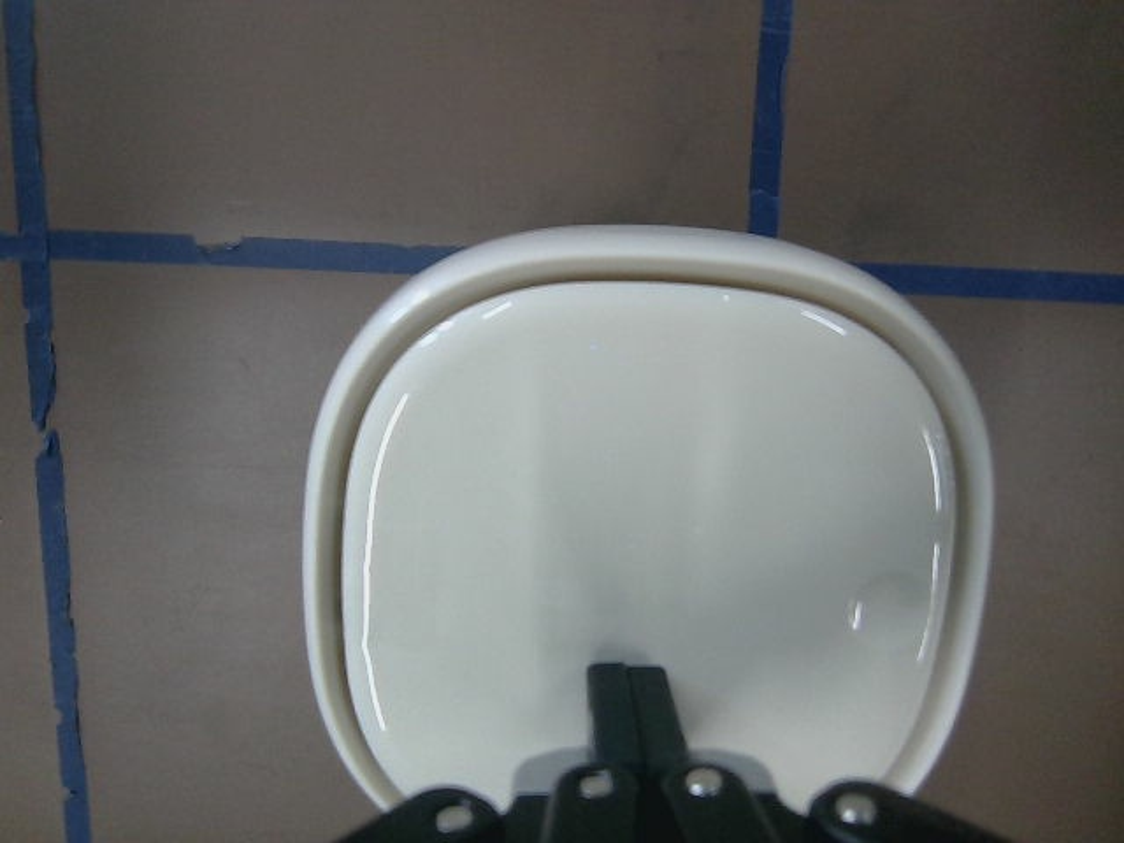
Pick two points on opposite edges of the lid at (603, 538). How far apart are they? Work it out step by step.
True size ≈ 12.8 cm
Edge pixels: (338, 535), (977, 543)
Size in the image = sqrt((977 - 338)^2 + (543 - 535)^2) = 639 px
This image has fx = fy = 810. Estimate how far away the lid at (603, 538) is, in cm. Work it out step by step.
Depth = focal length * true size / size in the image = 810 * 12.8 / 639 = 16.2 cm
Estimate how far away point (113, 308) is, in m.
0.273
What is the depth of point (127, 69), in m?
0.258
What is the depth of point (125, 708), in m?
0.305
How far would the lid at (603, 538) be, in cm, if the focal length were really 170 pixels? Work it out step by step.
Depth = focal length * true size / size in the image = 170 * 12.8 / 639 = 3.4 cm
